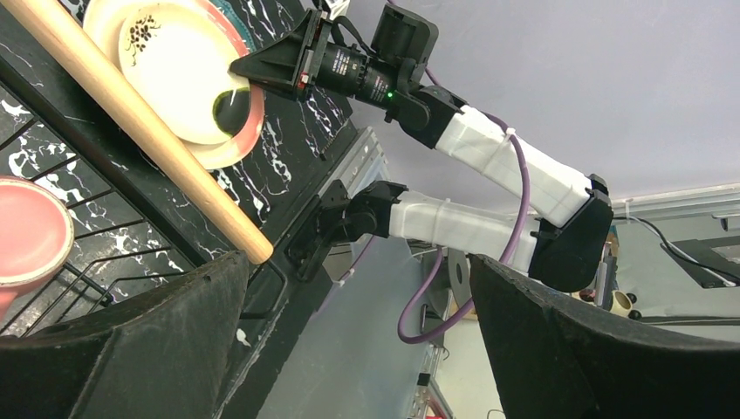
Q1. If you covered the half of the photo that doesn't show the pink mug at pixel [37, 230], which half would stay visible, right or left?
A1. left

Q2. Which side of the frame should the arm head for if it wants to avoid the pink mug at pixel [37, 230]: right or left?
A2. right

